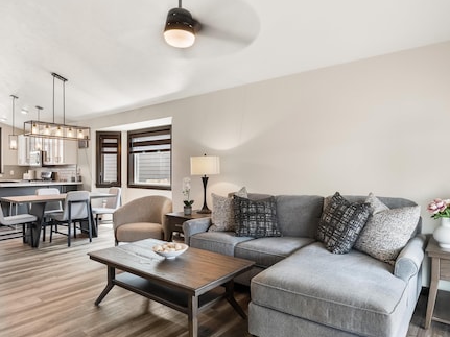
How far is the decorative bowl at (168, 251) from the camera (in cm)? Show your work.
Edges: (153, 249), (188, 249)
Physical span ~ 30.2 cm
Apparent span = 188 - 153 = 35 px
Focal length ~ 310 px
Depth = focal length * physical span / apparent span = 310 * 30.2 / 35 = 267.5 cm
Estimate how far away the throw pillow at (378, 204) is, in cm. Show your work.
Edges: (369, 193), (387, 209)
Physical span ~ 22.3 cm
Apparent span = sqrt((387 - 369)**2 + (209 - 193)**2) = 24 px
Depth = focal length * physical span / apparent span = 310 * 22.3 / 24 = 288.0 cm
